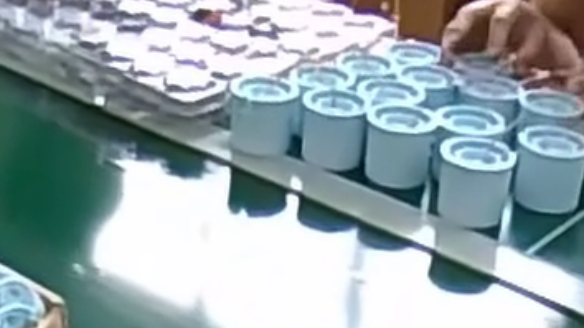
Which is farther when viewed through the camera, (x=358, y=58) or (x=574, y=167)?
(x=358, y=58)

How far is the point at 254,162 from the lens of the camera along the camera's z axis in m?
1.029

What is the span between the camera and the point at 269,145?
1.024 metres

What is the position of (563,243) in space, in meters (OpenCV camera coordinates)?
(0.212, 0.062, 0.917)

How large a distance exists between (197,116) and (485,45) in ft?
0.892

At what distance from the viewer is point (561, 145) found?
946mm

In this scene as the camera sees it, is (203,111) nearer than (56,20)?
Yes

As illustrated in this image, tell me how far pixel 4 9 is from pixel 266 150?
0.368 m

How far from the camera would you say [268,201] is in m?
1.047

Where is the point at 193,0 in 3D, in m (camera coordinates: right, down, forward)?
(-0.103, -0.172, 1.243)

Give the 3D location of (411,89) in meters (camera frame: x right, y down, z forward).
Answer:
(0.104, -0.064, 1.024)

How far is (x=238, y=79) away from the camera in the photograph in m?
1.049

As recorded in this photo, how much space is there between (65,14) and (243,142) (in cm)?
29.6

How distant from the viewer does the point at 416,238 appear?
0.967m

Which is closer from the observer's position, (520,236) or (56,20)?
(520,236)

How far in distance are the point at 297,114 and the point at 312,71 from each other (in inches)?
2.38

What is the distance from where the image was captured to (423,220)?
0.974 m

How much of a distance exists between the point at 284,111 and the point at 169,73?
132mm

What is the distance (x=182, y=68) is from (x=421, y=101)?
0.229 metres

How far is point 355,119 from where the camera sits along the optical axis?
0.985 m

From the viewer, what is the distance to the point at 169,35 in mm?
1171
